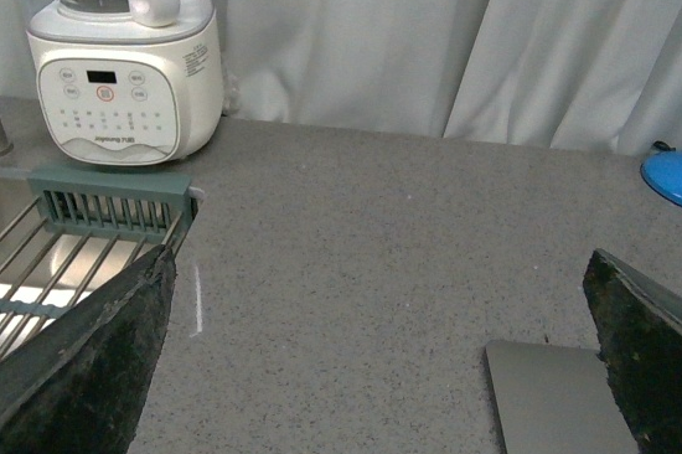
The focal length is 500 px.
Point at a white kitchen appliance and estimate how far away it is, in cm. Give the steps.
Location: (124, 50)
Edges: (27, 34), (211, 1)
Apparent size = √((211 − 27)² + (34 − 1)²) = 187 px
True size ≈ 20.2 cm
Distance = focal length × true size ÷ apparent size = 500 × 20.2 ÷ 187 = 54.0 cm
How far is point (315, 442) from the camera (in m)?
0.349
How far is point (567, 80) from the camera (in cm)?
67.5
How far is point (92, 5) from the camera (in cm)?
54.6
